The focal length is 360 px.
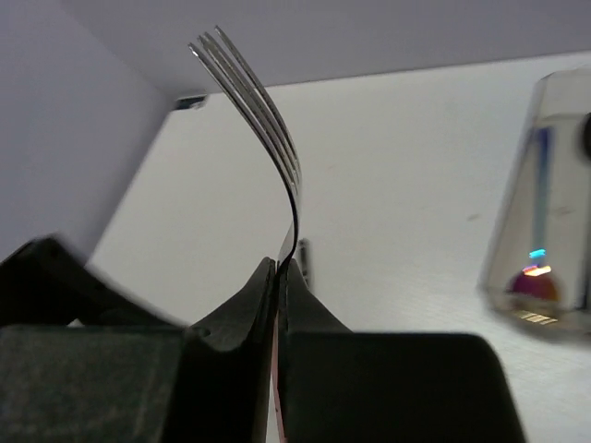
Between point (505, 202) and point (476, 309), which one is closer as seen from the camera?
point (476, 309)

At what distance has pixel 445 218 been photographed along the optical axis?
0.40m

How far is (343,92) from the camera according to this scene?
575 mm

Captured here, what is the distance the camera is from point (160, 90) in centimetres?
87.7

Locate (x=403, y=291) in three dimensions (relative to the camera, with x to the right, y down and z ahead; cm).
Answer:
(11.5, 6.9, 38.9)

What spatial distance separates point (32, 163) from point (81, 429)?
0.84 metres

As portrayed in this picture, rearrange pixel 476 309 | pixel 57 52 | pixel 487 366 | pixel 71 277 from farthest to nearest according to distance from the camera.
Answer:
1. pixel 57 52
2. pixel 476 309
3. pixel 71 277
4. pixel 487 366

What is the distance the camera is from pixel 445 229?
0.39 meters

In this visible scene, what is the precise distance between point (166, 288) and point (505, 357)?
483mm

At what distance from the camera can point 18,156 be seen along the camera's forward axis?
2.223ft

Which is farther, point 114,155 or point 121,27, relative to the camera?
point 114,155

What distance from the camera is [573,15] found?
37.4 centimetres

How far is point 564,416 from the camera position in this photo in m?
0.28

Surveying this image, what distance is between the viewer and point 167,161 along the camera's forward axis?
0.77 metres

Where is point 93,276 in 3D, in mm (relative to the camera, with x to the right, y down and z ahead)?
(-117, 29, 208)

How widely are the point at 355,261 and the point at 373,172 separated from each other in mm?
126

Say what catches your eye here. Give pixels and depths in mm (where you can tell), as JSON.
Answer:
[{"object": "pink-handled fork", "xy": [277, 157]}, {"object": "containers", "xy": [545, 221], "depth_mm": 345}]

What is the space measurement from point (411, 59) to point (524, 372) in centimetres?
41.4
